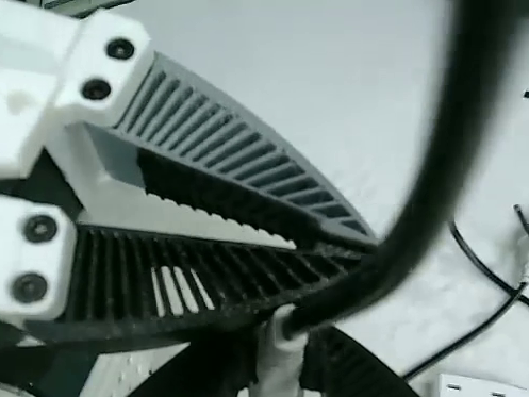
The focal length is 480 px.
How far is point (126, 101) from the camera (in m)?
0.10
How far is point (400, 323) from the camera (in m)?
0.30
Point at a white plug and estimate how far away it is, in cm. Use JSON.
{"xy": [275, 351], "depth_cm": 11.1}
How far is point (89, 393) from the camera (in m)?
0.25
